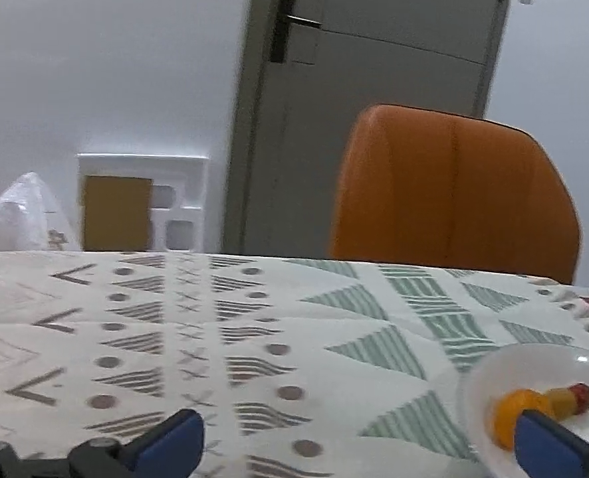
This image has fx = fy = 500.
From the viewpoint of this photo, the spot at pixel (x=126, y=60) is 1.52m away.
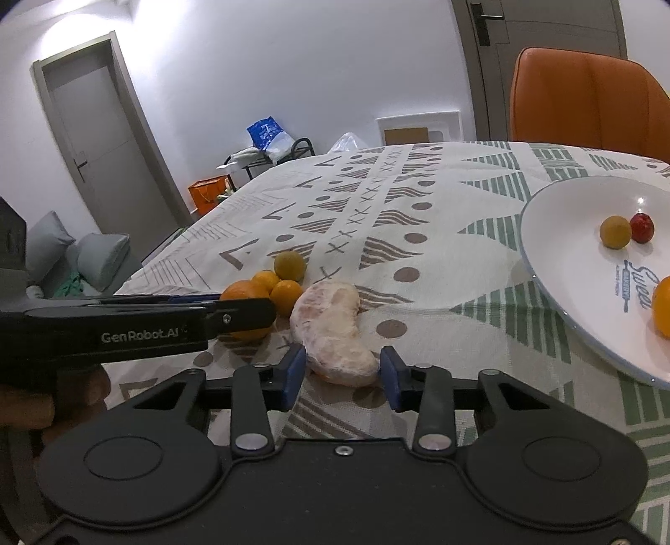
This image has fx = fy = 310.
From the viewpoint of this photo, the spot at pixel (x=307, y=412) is 0.16m away.
